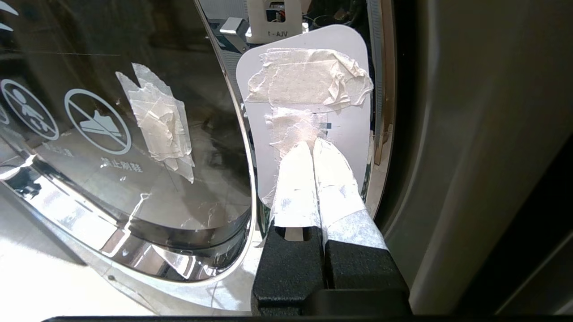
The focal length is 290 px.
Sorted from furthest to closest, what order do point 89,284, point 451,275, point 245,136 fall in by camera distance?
point 89,284 > point 451,275 > point 245,136

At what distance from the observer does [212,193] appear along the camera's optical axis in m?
0.236

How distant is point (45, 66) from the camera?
213 mm

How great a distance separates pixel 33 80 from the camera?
0.231 metres

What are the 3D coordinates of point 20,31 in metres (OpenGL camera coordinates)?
(-0.185, 0.088, -0.202)

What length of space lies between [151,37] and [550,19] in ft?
0.544

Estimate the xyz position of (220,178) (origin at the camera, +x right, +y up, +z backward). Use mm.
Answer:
(-50, -14, -214)

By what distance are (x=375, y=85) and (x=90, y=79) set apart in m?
0.194

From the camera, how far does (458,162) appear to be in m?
0.135

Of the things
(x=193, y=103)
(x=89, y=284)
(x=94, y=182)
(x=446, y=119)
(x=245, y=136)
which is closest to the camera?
(x=446, y=119)

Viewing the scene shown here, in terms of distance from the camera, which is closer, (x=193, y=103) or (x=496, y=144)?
(x=496, y=144)

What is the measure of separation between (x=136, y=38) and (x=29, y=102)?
0.175 meters

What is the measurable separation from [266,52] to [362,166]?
0.228 ft

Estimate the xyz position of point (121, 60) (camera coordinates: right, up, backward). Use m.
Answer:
(-0.101, 0.060, -0.176)

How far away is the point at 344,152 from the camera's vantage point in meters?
0.137

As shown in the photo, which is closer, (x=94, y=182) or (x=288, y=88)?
(x=288, y=88)

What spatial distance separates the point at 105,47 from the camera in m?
0.175

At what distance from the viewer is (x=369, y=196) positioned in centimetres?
15.6

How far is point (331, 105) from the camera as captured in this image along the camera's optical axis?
0.123m

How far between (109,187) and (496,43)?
1.139ft

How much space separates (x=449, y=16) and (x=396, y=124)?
4.6 centimetres

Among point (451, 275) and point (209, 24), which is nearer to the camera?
point (209, 24)

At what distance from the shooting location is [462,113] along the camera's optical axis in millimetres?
117
